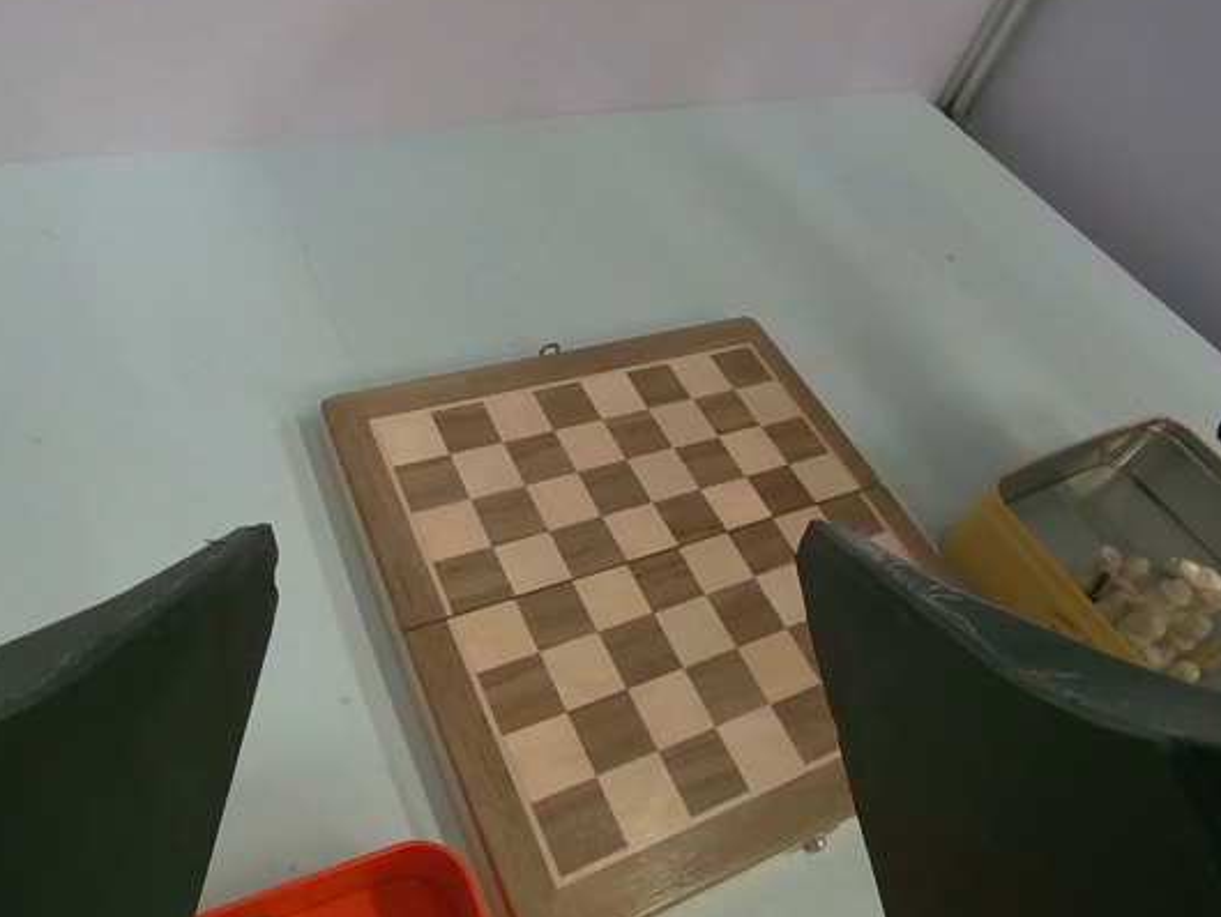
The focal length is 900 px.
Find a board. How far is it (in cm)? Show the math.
Location: (581, 519)
Edges: (565, 354), (767, 854)
Apparent size = √((767 - 565)² + (854 - 354)²) = 539 px
Real size ≈ 28.2 cm
Depth = focal length × real size / apparent size = 900 × 28.2 / 539 = 47.1 cm
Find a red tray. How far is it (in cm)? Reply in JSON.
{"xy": [404, 904], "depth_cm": 34.9}
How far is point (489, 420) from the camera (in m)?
0.490
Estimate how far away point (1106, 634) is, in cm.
44.3
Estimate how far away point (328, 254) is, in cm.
58.1
